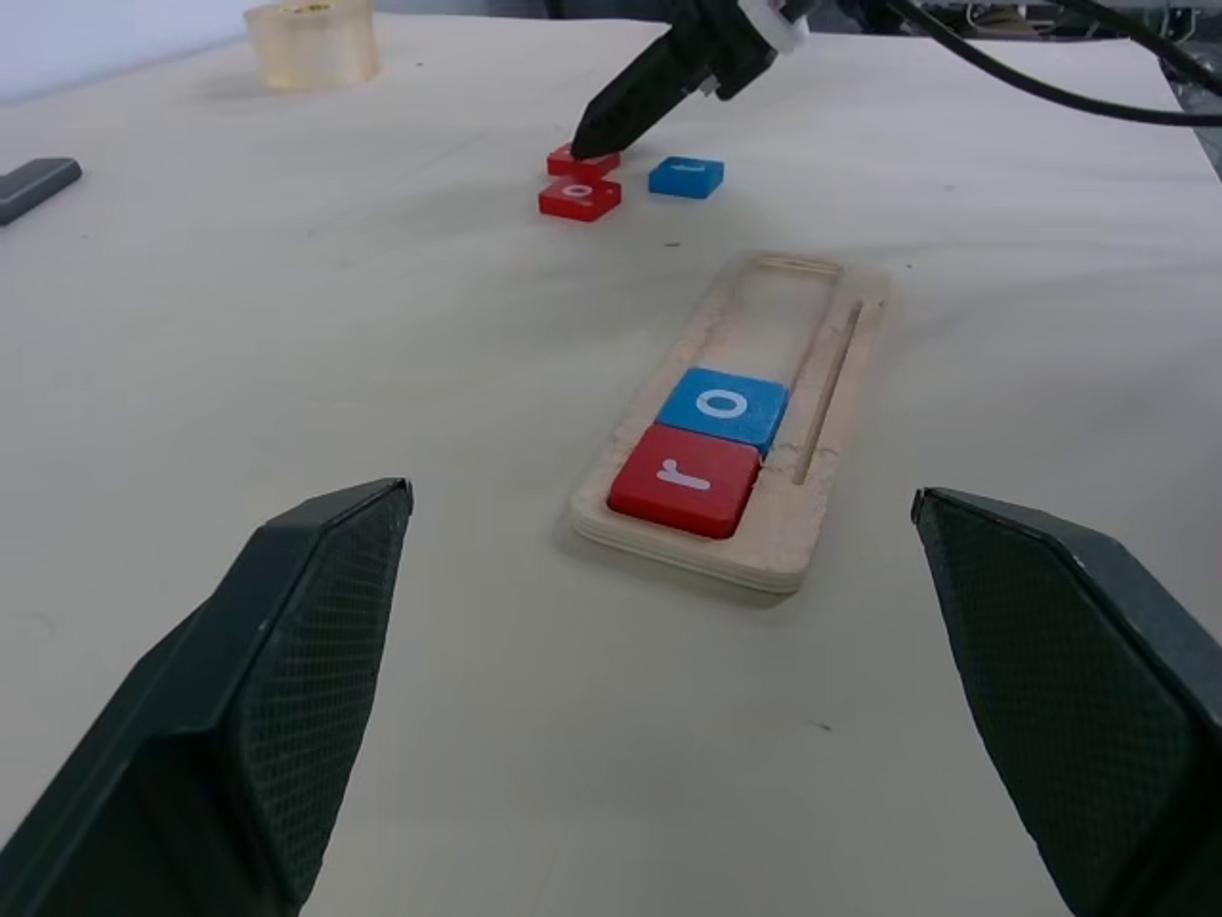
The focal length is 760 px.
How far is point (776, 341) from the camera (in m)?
0.240
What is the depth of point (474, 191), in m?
0.364
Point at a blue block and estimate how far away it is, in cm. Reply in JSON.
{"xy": [739, 409], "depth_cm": 20.0}
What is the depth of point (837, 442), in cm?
19.5
